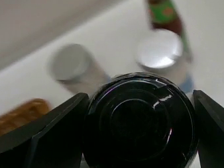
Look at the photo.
How far back from the lens is point 80,94? I need it in centimeters. Just the number.
14.3
What's the z-distance of the black-capped bottle near 140,135 from the camera? I need it in centimeters. Just the number.
12.6
What is the direct line distance between the black-capped bottle near 140,135 and the cylinder near 160,51? I need it in centimeters. Just the number.
20.2
How much farther from the viewer is point 93,48 than the cylinder near 160,51? I need it in centimeters. Just the number.
24.9
Estimate, in the real 3D scene, the distance from point 18,91 to point 202,39. I need it in centimeters. Just the number.
39.4
Depth to point 202,39, please. I need it in centimeters. Just the number.
46.5
Quick one: point 64,41 or point 210,69, which is farther out from the camera?
point 64,41
